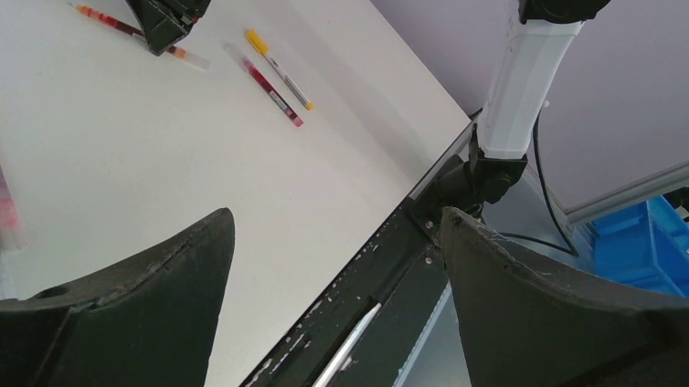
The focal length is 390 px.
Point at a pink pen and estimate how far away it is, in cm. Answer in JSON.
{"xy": [1, 202], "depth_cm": 30.1}
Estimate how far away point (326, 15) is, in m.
0.69
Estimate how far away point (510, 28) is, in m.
0.38
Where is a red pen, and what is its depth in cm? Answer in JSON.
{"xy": [229, 47], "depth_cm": 52.4}
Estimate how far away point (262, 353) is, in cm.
36.1
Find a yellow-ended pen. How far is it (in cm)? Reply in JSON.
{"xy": [251, 35], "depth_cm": 54.9}
